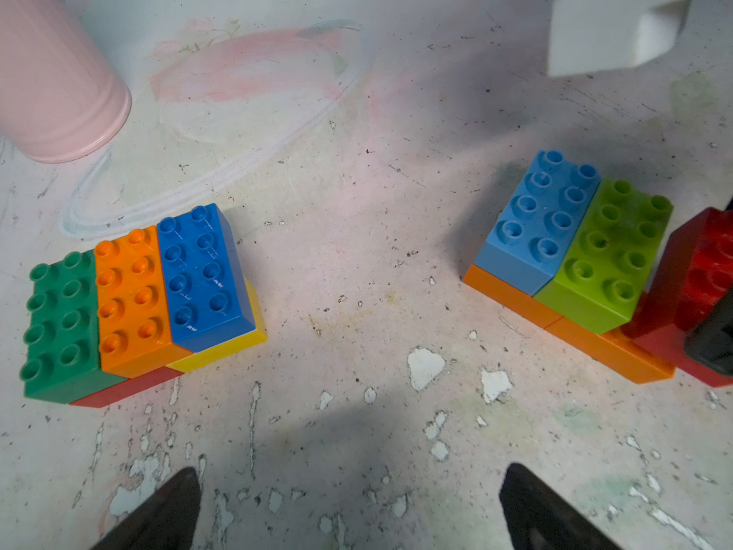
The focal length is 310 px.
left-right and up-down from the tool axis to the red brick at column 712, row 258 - 0.144 m right and 0.045 m up
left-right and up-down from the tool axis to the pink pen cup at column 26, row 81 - 0.201 m left and 0.112 m up
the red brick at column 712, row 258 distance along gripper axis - 0.053 m
